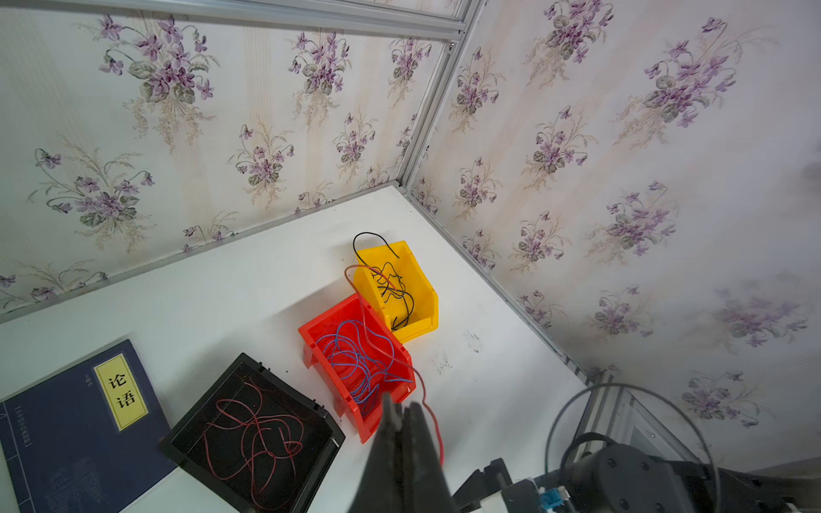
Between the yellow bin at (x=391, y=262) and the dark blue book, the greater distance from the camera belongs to the yellow bin.
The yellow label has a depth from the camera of 37.6 centimeters.
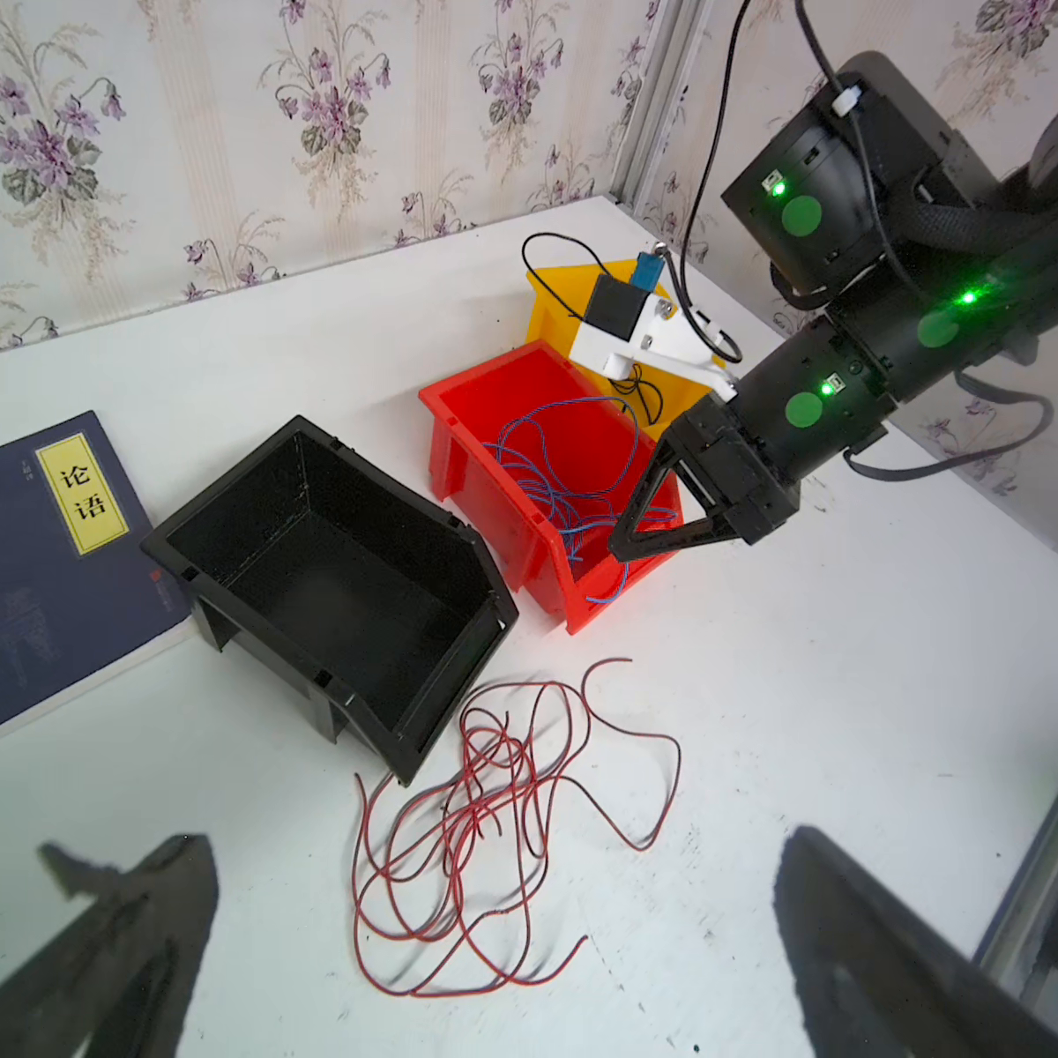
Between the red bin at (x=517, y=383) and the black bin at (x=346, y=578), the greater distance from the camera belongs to the red bin.
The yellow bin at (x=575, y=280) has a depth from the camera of 52.8 centimeters.
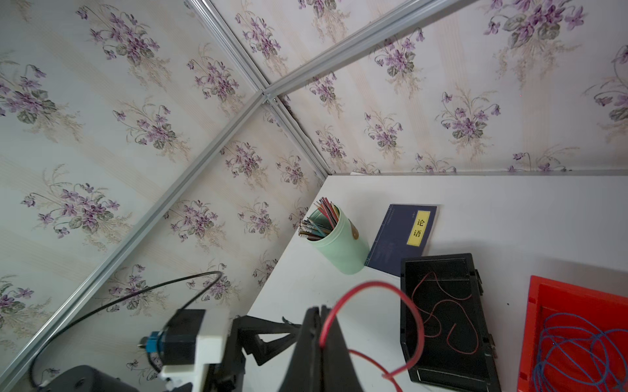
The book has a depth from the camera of 54.3 centimeters.
